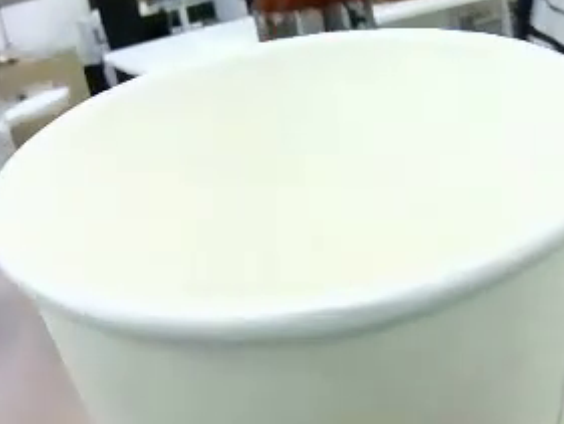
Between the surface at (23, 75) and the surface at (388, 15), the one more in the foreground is the surface at (23, 75).
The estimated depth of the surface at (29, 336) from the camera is 63.2 centimeters.
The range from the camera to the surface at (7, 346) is 62.3 centimeters.
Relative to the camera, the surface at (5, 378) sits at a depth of 57.5 centimeters.
